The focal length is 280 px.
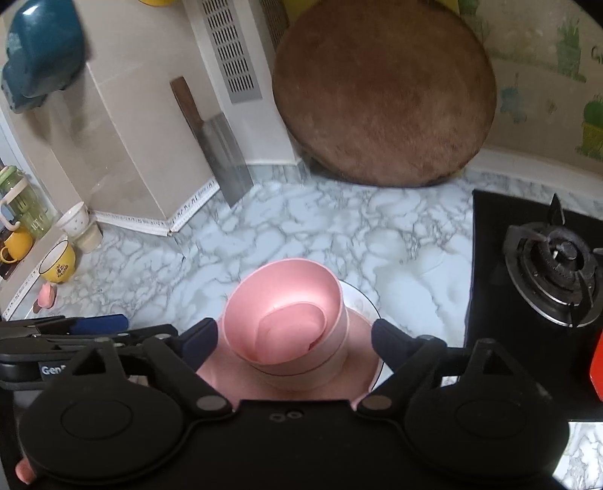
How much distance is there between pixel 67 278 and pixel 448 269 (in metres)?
0.867

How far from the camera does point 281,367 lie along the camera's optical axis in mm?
206

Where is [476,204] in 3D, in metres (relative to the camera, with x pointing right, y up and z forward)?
(0.314, 0.076, 0.429)

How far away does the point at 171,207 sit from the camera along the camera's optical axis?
1.565ft

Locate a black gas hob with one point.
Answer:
[546, 271]

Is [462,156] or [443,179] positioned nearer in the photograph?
[462,156]

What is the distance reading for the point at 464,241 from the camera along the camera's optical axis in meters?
0.384

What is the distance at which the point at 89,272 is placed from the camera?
56.2 centimetres

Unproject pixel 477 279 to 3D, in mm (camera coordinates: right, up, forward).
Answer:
(240, -44, 325)

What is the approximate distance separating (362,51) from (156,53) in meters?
0.348

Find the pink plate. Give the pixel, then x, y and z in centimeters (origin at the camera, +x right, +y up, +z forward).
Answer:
[361, 350], at (5.9, -10.2, 25.5)

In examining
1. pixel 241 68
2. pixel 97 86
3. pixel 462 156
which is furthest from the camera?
pixel 241 68

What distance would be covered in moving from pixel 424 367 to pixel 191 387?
0.065 m

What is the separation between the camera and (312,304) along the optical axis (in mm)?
263

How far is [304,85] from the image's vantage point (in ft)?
1.359

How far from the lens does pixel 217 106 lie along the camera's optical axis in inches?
20.61

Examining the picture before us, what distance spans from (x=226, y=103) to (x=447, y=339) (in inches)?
22.51

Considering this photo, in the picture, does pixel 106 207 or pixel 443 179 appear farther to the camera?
pixel 106 207

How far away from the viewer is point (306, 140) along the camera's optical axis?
501 millimetres
